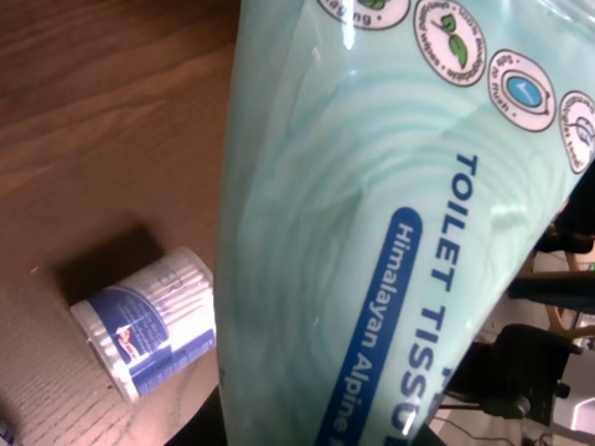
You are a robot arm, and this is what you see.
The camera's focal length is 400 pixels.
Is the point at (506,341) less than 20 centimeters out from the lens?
No
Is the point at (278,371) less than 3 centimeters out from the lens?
No
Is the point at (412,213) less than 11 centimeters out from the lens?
Yes
